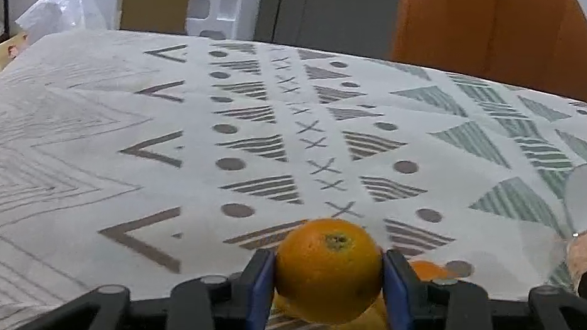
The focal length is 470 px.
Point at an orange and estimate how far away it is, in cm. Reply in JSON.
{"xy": [327, 275], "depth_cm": 13.5}
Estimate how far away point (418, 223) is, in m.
0.29
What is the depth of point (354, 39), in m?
1.76
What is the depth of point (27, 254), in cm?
19.2
